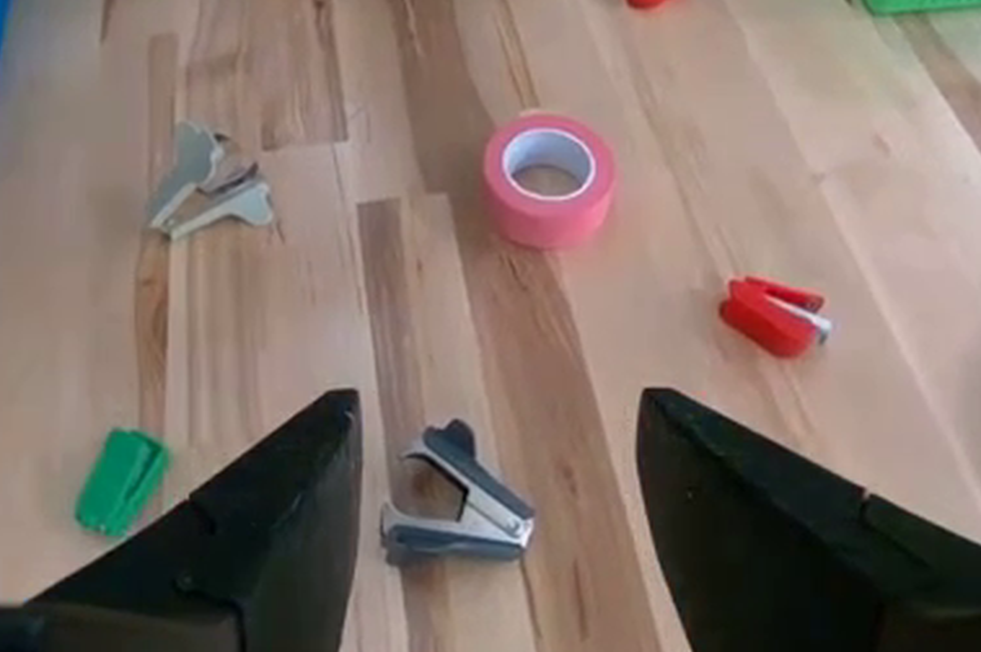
<question>Seen from the camera, would moving rightward make the gripper's sideways miss of the pink tape roll at <550, 174> worse?</question>
<answer>no</answer>
<question>If the gripper drifted off the small red stapler at <775, 311> and ended up over the pink tape roll at <550, 174>, which way did it drift, left or right?</question>
<answer>left</answer>
<question>After swapping the positions of the grey stapler remover at <480, 539> and the small red stapler at <775, 311> in an editor, which side of the small red stapler at <775, 311> is the grey stapler remover at <480, 539> on, right or left?</question>
<answer>right</answer>
